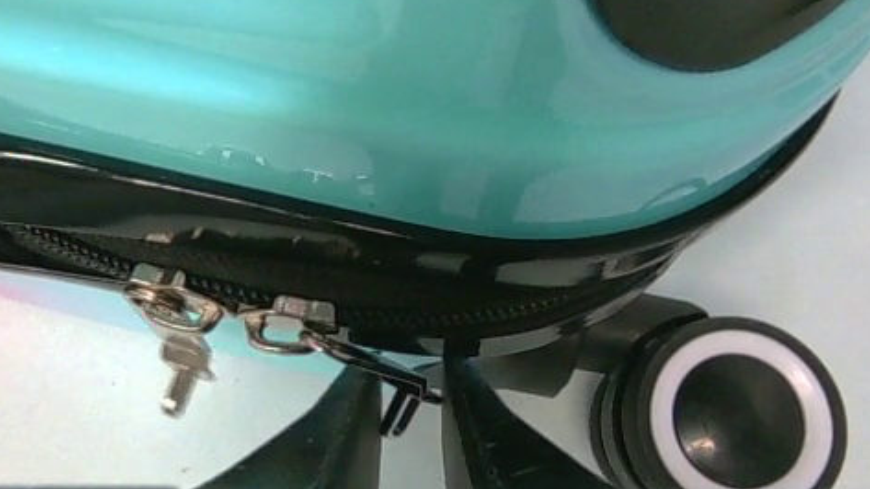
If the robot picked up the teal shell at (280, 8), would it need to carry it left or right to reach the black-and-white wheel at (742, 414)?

Right.

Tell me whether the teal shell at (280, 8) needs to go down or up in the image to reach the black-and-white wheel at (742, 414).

Down.

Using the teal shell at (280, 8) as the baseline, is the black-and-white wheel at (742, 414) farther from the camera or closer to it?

Farther.

